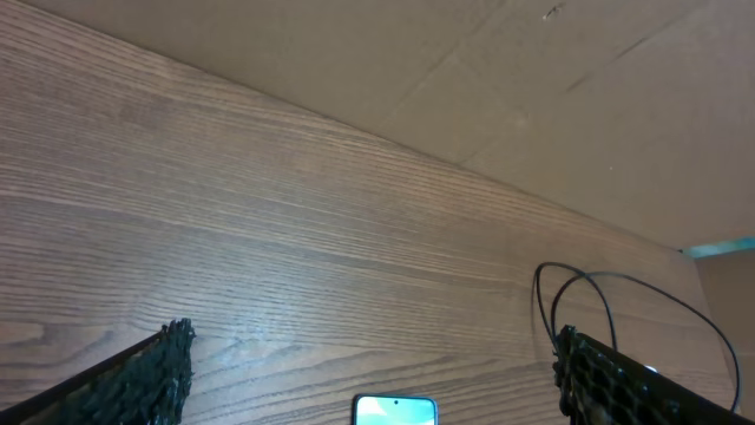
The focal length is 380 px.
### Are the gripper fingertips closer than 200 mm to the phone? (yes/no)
No

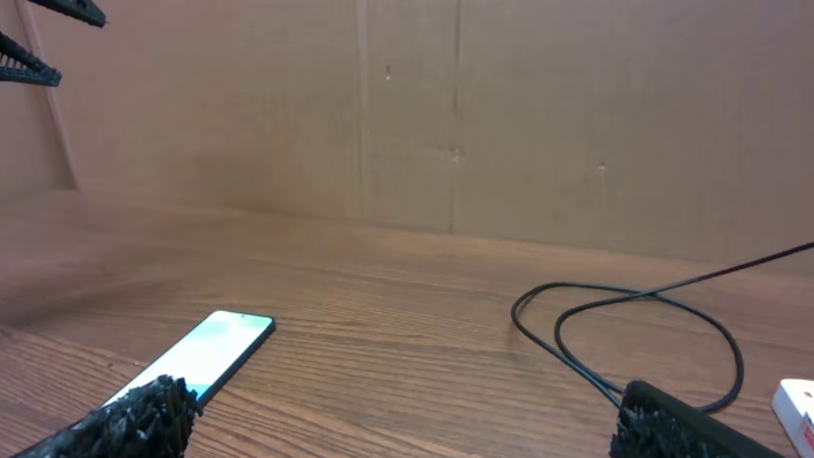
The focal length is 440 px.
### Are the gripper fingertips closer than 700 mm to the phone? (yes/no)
Yes

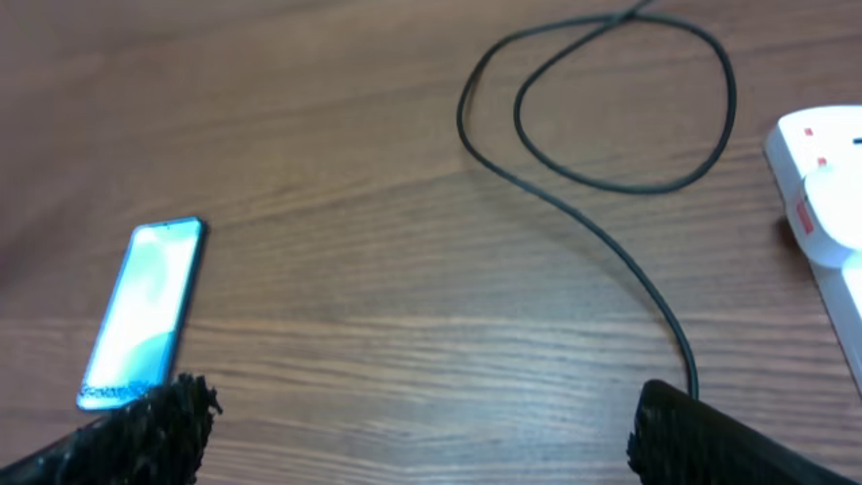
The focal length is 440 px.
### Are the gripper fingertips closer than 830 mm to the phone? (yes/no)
Yes

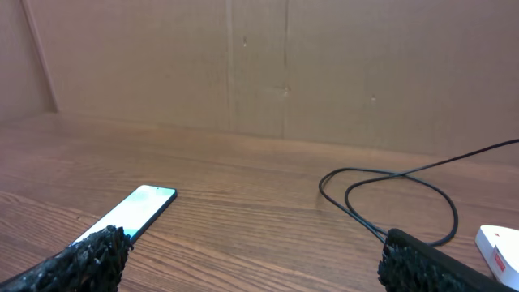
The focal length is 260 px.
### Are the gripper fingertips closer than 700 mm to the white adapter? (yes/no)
Yes

